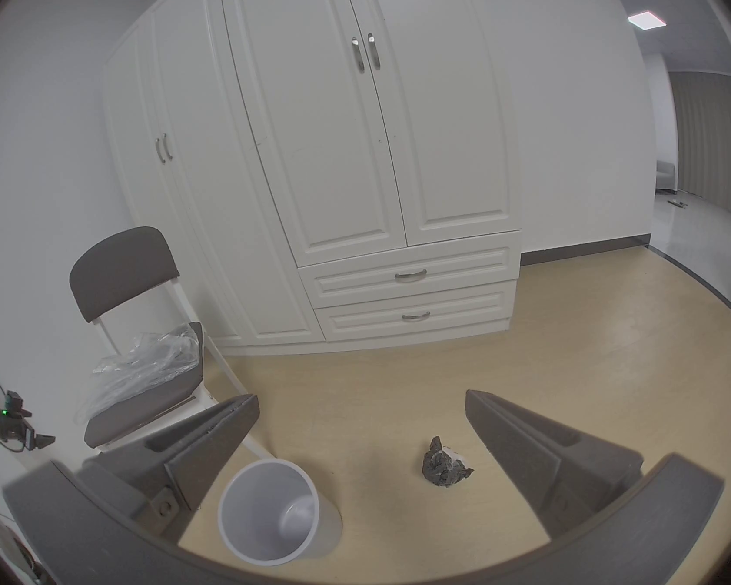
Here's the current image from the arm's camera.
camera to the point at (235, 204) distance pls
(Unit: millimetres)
691 millimetres.
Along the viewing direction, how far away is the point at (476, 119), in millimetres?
505 millimetres.
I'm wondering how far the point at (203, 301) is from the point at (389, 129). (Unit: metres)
1.066 metres.
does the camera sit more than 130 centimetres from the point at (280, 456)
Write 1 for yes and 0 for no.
0
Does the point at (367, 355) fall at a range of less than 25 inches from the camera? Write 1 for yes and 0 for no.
0
